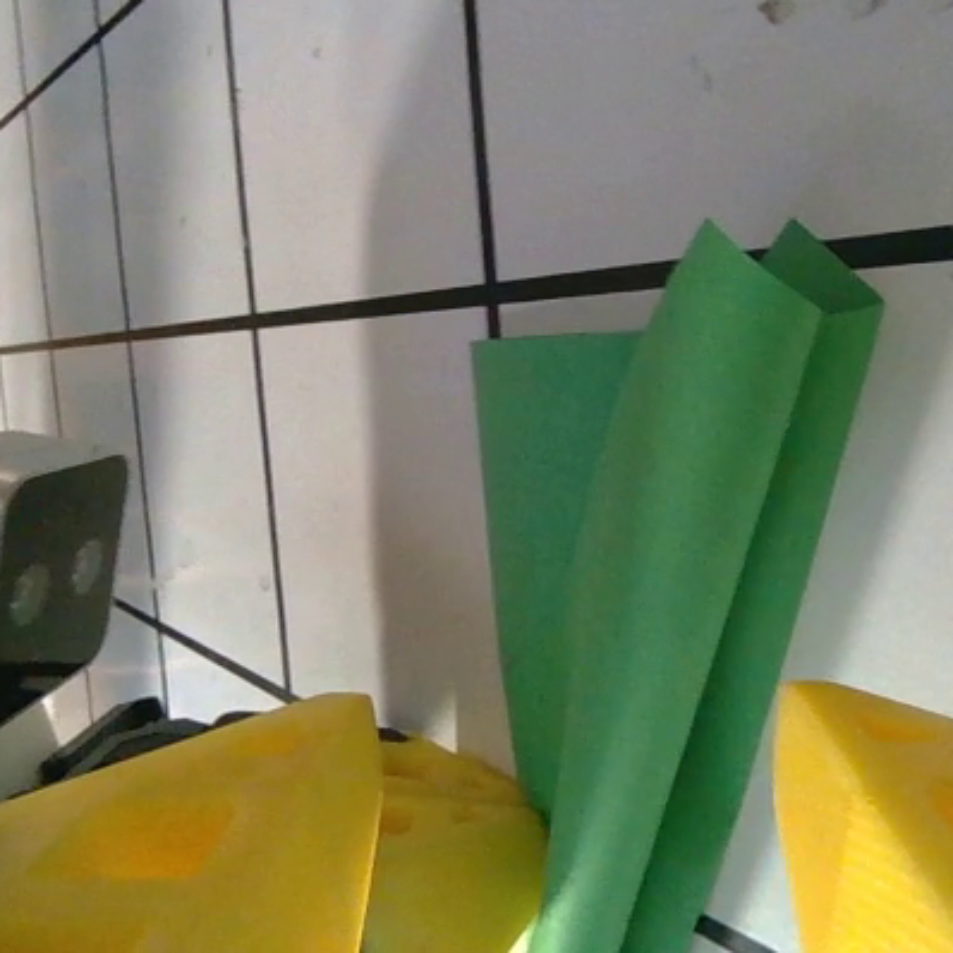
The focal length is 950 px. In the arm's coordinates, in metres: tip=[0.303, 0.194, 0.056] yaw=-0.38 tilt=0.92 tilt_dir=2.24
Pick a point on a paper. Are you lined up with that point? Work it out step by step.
Paper: pixel (671, 525)
Spot straight below the gripper: (833, 634)
Gap right in the picture ≈ -0.014 m
Gap up in the picture ≈ 0.015 m
Picture right, in the arm's axes = (cos(yaw), sin(yaw)) = (cos(-0.38), sin(-0.38)) = (0.929, -0.371)
Picture up, in the arm's axes = (-sin(yaw), cos(yaw)) = (0.371, 0.929)
Move = gap right × picture right + gap up × picture up = -0.014 × (0.929, -0.371) + 0.015 × (0.371, 0.929) = (-0.007, 0.019) m
Target = tip + move = (0.303, 0.194) + (-0.007, 0.019) = (0.296, 0.213) m
Distance to move = √((-0.007)² + 0.019²) = 0.02025 m
Lined up (within 0.02 m)? 0.02025 ≥ 0.02, so no
